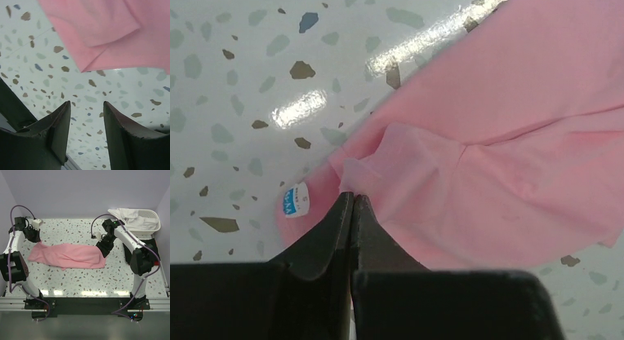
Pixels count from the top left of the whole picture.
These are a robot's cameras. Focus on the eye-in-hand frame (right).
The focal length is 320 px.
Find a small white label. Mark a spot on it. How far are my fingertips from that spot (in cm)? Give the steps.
Where the fingertips would meet: pixel (354, 199), depth ≈ 14.8 cm
Small white label: pixel (295, 200), depth ≈ 23.9 cm
Forward = object depth − fingertip depth = 23.9 − 14.8 = 9.1 cm
Right of the fingertips ≈ -5.0 cm
Down from the fingertips ≈ 1.6 cm
Straight-line distance = √(forward² + right² + down²) = √(9.1² + (-5.0)² + 1.6²) = 10.5 cm
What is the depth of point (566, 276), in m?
0.295
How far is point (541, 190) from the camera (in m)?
0.259
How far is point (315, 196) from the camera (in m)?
0.255
